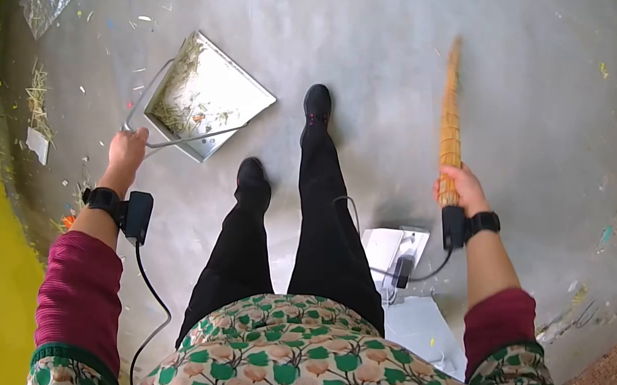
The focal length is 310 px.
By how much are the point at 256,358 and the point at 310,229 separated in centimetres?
44.8

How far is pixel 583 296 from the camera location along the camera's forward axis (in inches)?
69.28

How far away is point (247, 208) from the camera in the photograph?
0.671 meters

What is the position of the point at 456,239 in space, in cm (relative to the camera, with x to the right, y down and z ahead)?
(21.7, 7.0, 41.5)

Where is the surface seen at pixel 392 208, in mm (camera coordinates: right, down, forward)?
(340, 66, 1220)

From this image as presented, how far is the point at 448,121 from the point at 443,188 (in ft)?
0.751

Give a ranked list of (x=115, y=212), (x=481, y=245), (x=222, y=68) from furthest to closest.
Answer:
(x=222, y=68) → (x=481, y=245) → (x=115, y=212)

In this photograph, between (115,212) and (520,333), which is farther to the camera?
(115,212)

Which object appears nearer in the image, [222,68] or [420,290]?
[222,68]

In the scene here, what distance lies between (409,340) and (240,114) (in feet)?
3.255

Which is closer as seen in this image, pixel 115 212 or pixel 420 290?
pixel 115 212

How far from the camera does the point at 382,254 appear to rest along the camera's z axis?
1.168 meters

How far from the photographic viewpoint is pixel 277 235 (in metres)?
1.110

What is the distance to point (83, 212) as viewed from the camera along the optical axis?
0.310 metres

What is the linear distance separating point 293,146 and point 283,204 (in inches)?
9.42

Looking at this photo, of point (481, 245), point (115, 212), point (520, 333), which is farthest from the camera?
point (481, 245)

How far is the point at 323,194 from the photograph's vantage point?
67.9 centimetres

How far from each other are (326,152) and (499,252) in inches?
21.67

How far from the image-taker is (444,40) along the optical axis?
948 mm

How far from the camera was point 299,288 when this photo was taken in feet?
1.842

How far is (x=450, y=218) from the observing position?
1.390ft

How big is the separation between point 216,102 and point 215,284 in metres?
0.657

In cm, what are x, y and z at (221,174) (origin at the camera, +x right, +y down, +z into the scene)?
(-30.9, -6.2, 106.5)
